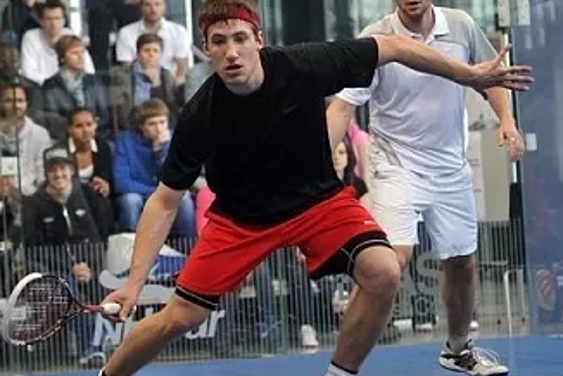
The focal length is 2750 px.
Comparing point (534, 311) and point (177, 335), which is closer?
point (177, 335)

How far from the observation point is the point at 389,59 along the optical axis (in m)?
8.49

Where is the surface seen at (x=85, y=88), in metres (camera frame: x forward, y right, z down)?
(14.49, -1.03, -0.52)

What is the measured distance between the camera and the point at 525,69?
27.3 feet

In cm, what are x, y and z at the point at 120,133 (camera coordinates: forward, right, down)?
(1450, -85, -29)

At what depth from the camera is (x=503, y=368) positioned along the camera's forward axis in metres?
11.0

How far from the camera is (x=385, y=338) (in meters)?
14.6

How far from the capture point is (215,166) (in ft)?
28.0

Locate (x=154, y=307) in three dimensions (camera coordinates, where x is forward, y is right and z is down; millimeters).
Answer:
(14053, -650, 615)

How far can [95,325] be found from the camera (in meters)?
14.0

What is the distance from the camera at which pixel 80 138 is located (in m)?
14.4

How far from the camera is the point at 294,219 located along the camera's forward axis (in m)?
8.62

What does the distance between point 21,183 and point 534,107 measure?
2757 mm

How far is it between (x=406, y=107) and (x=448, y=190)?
1.27 feet

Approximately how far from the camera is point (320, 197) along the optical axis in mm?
8664

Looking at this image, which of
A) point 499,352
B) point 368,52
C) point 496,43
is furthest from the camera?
point 496,43

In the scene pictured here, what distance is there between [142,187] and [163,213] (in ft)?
19.6

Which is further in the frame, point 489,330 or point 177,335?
point 489,330

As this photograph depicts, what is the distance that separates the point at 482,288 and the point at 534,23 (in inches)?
57.9

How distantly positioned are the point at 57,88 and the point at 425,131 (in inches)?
161

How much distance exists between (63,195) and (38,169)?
0.62 feet

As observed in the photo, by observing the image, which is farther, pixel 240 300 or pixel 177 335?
pixel 240 300

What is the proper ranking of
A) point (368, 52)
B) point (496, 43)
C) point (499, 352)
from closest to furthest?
point (368, 52), point (499, 352), point (496, 43)
